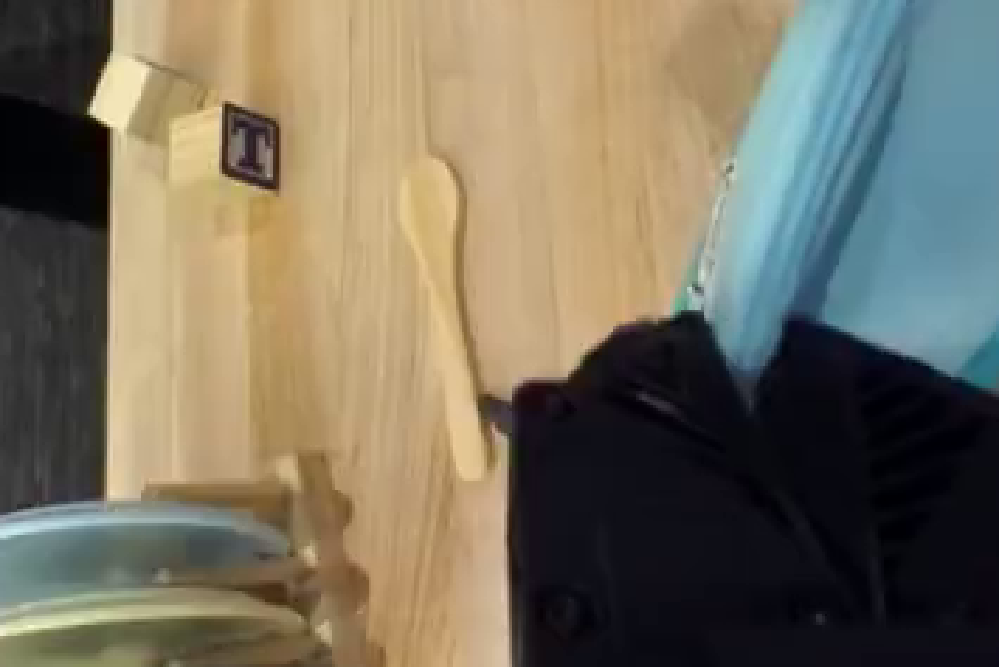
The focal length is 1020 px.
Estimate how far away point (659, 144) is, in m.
0.310
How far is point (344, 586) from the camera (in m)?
0.344
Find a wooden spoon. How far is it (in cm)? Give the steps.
Location: (440, 310)
Edges: (425, 158), (460, 477)
Size in the image = sqrt((460 - 425)^2 + (477 - 158)^2) = 321 px
Physical size: about 10.9 cm
Depth = focal length * physical size / size in the image = 1020 * 10.9 / 321 = 34.6 cm
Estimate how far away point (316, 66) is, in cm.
39.9
